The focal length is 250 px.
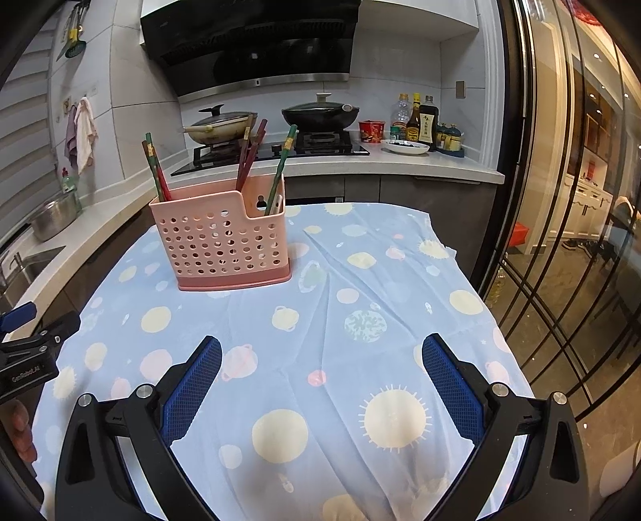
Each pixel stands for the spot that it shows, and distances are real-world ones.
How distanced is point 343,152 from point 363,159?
0.107 metres

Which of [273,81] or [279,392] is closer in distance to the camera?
[279,392]

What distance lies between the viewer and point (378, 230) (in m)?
0.483

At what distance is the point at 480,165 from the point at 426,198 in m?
0.353

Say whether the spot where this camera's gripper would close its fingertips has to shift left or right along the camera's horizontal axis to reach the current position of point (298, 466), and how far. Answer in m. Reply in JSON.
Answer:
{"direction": "left", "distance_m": 0.021}

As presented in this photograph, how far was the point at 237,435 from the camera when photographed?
0.184 meters

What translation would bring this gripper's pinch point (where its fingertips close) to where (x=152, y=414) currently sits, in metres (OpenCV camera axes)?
(-0.054, 0.009, -0.075)

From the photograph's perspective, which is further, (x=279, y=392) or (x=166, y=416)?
(x=279, y=392)

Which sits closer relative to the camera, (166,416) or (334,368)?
(166,416)

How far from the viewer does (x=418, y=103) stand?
36.07 inches

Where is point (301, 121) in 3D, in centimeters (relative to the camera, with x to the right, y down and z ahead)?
(-7.9, -57.6, 84.3)

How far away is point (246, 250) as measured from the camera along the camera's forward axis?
328mm

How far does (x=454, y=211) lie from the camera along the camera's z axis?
2.775ft

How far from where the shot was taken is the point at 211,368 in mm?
96

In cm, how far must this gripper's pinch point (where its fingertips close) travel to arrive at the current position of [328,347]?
15.0

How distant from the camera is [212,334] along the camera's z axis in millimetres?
283

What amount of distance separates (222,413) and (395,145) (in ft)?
3.082

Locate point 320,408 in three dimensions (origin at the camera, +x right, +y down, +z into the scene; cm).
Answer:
(-0.2, 13.2, 21.1)

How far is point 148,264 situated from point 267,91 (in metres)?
1.090

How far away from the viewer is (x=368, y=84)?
101.4 centimetres

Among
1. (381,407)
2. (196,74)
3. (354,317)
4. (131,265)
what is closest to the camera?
(381,407)

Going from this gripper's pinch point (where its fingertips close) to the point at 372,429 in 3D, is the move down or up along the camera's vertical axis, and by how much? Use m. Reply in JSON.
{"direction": "down", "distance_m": 0.110}

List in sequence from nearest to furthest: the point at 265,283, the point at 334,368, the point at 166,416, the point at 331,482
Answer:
the point at 166,416 → the point at 331,482 → the point at 334,368 → the point at 265,283

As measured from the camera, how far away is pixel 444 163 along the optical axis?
2.541 ft

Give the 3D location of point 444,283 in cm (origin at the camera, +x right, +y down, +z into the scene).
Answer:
(18.9, 2.1, 35.2)

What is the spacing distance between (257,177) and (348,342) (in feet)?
0.818

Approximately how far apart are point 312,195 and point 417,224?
0.399 meters
